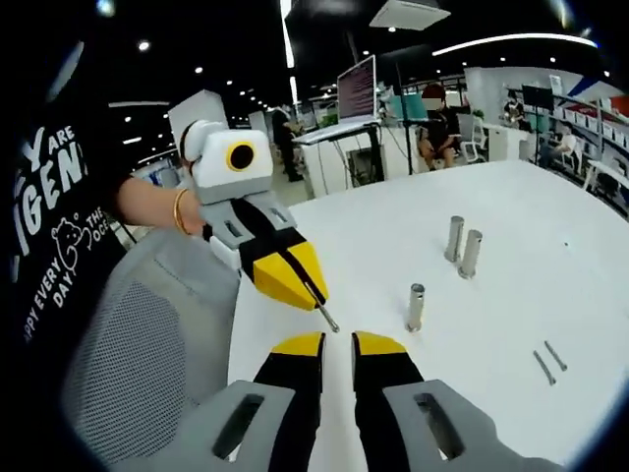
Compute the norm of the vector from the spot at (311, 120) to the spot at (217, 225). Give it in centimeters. roughly 462.0 cm
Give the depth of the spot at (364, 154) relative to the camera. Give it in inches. roughly 86.0 in
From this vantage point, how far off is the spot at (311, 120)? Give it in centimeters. roughly 397.6 cm
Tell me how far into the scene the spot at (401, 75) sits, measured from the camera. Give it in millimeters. roughly 1316 mm
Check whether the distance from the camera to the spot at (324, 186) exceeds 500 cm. no
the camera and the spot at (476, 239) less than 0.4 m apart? yes
